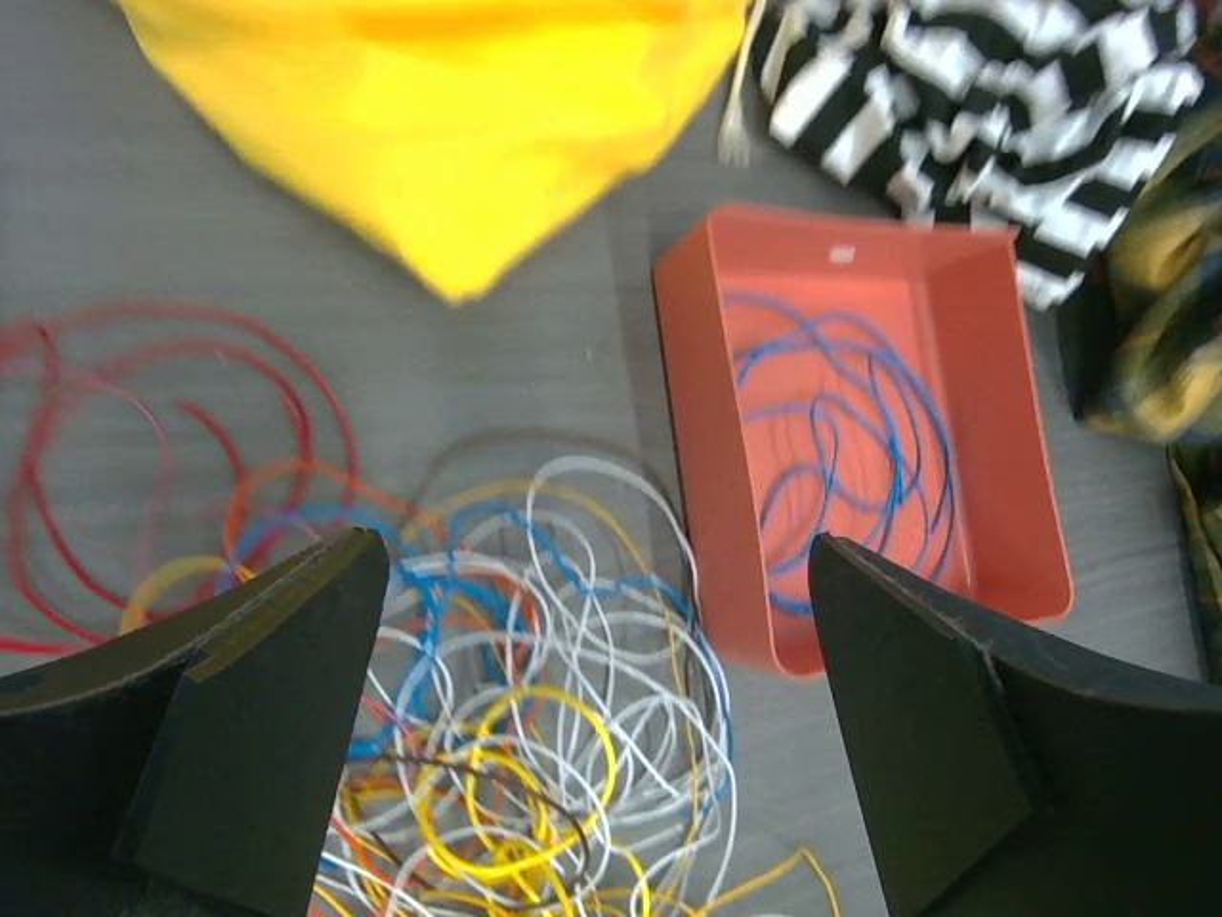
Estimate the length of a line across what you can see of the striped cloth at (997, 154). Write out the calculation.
Real span ≈ 18.6 cm
Edges: (799, 154), (1165, 154)
Span in the image = 1165 - 799 = 366 px
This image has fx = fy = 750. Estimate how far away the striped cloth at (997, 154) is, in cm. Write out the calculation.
Depth = focal length · real span / span in the image = 750 · 18.6 / 366 = 38.1 cm
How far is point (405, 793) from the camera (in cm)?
27.9
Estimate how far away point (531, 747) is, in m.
0.306
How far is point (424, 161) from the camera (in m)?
0.280
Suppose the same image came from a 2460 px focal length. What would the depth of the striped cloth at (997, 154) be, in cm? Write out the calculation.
Depth = focal length · real span / span in the image = 2460 · 18.6 / 366 = 125.0 cm
